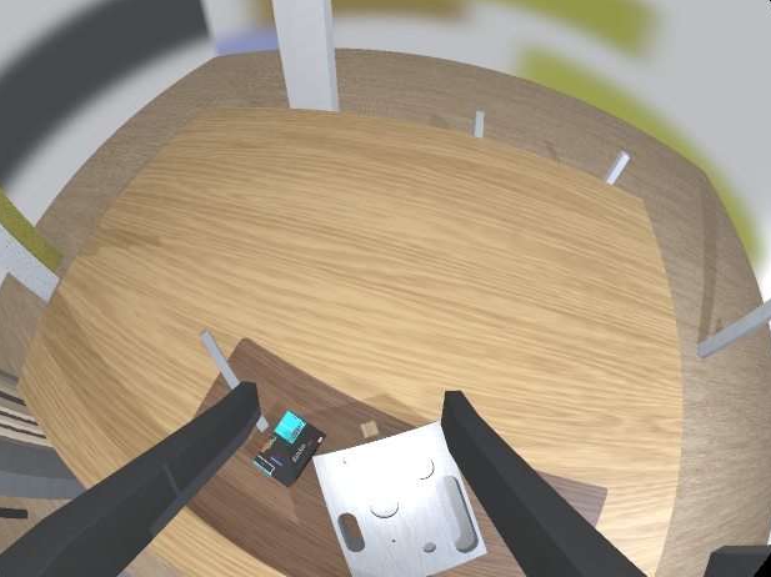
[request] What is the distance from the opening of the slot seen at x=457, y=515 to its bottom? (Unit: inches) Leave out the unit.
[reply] 0.7
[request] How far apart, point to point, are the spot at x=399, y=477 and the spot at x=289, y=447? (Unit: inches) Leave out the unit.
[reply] 6.1
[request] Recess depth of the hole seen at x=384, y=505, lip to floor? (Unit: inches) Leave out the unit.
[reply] 0.3
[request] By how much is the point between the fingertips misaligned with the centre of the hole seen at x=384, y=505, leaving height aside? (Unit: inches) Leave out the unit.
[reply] 4.1
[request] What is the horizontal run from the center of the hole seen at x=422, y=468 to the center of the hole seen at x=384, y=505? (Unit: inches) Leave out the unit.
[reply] 2.6
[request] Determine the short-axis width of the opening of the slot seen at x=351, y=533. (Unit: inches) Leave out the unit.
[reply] 0.9
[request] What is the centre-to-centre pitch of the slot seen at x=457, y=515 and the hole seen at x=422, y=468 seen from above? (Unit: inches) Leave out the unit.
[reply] 3.2
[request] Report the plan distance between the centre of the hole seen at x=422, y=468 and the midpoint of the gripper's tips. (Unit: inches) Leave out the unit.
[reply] 3.4
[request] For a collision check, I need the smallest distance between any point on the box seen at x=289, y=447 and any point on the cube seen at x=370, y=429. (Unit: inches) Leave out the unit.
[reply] 2.0
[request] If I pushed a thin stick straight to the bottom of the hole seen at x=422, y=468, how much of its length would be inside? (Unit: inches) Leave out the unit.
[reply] 0.3
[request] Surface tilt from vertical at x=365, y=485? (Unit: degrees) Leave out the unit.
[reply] 90
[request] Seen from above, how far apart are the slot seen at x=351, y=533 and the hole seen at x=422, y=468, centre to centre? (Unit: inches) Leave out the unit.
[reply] 4.8
